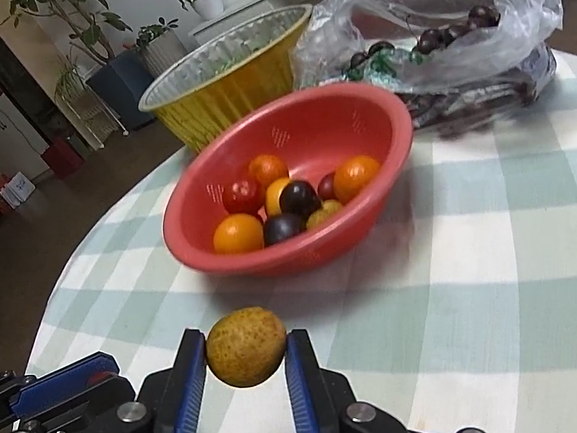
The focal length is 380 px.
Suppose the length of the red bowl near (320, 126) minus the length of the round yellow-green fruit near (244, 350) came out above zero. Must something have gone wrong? no
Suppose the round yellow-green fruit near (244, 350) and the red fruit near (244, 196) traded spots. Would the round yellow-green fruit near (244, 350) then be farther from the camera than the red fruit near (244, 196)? yes
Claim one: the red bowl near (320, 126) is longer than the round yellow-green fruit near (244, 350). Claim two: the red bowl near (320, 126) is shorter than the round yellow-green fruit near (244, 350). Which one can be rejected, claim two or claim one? claim two
